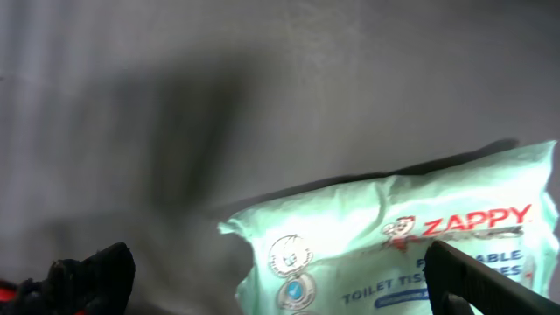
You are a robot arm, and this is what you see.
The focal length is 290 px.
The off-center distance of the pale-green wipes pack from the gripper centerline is 0.024 m right.
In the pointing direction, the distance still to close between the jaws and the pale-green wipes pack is 0.018 m.
